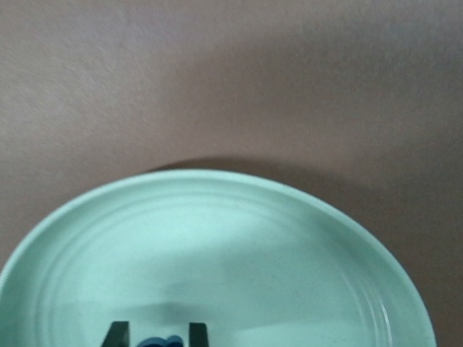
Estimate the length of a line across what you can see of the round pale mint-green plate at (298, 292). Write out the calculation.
Actual size ≈ 17.0 cm
Edges: (11, 256), (432, 329)
Apparent size = √((432 - 11)² + (329 - 256)²) = 427 px
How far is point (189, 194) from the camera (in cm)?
16.1
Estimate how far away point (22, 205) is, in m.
0.184
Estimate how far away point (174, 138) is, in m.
0.165
